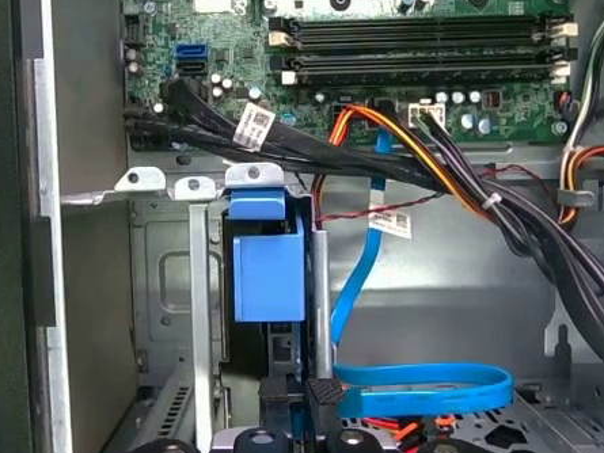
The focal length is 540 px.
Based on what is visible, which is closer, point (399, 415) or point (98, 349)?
point (399, 415)

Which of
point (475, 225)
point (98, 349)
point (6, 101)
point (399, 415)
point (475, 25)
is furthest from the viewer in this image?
point (475, 225)

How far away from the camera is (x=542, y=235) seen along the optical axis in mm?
244

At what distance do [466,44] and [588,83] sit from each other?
0.070 meters

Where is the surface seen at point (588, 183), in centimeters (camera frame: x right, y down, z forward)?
(14.6, -2.2, 28.4)

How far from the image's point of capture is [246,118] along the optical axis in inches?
8.88

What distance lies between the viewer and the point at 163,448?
0.106m

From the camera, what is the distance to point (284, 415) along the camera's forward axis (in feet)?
0.483

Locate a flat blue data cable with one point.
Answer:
[416,383]

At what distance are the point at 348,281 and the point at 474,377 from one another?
8.1 centimetres

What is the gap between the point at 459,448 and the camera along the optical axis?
0.114 meters

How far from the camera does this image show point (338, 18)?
0.293 m

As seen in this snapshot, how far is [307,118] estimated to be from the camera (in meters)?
0.295

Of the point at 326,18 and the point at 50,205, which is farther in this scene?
the point at 326,18

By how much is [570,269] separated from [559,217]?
7.8 cm

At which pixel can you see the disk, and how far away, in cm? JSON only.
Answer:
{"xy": [266, 273], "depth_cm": 16.3}

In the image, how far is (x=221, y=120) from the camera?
9.21 inches

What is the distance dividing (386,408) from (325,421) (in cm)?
4.3

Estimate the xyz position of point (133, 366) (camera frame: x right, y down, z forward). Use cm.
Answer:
(-9.7, 8.1, 30.8)
